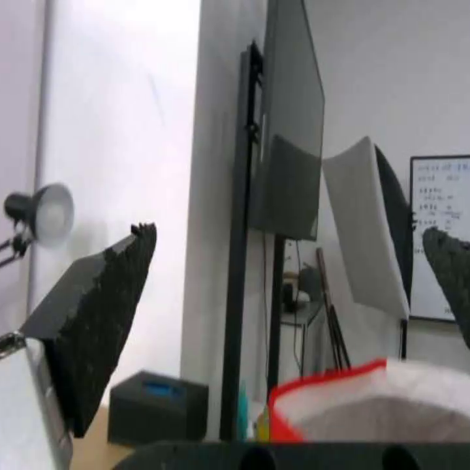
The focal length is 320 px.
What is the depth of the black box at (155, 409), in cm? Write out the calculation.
Actual size ~ 22.2 cm
Opposite edges: (109, 407), (207, 412)
Size in pixels = sqrt((207 - 109)**2 + (412 - 407)**2) = 98 px
Depth = focal length * actual size / size in pixels = 320 * 22.2 / 98 = 72.5 cm
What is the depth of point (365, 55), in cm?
278.6
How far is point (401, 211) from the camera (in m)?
1.663
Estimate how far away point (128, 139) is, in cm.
88.4
